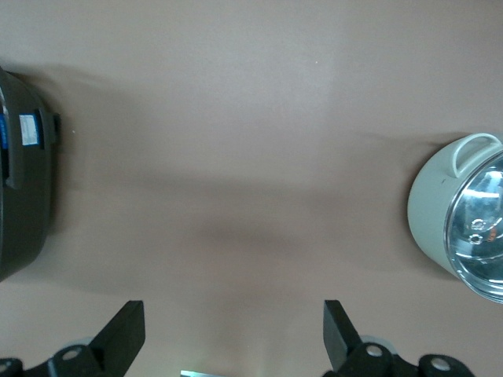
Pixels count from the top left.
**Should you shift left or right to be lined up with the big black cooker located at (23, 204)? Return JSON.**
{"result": "left"}

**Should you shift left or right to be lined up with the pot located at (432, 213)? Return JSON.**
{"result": "right"}

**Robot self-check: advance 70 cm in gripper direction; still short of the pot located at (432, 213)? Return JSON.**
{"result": false}

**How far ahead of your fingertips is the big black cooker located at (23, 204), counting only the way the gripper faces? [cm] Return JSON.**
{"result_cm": 29.4}

